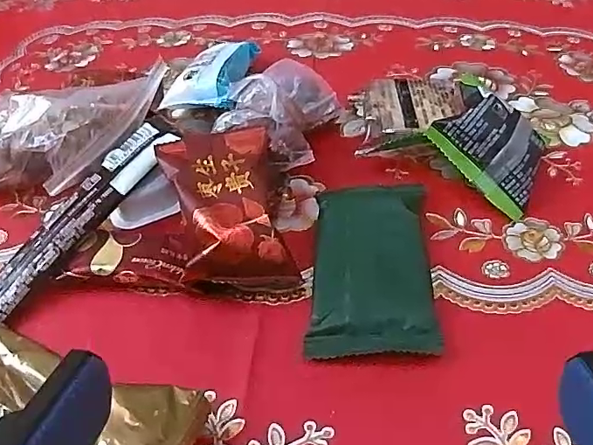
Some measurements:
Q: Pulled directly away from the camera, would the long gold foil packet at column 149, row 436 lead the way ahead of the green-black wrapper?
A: No.
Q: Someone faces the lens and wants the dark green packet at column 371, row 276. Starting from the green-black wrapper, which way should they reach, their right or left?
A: Right.
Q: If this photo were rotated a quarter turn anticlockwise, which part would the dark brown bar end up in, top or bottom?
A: Bottom.
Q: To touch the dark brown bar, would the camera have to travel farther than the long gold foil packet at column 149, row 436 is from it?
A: Yes.
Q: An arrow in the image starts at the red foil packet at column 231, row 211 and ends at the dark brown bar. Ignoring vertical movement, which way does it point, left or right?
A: Left.
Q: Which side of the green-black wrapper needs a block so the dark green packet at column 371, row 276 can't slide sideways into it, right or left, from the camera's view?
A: Left.
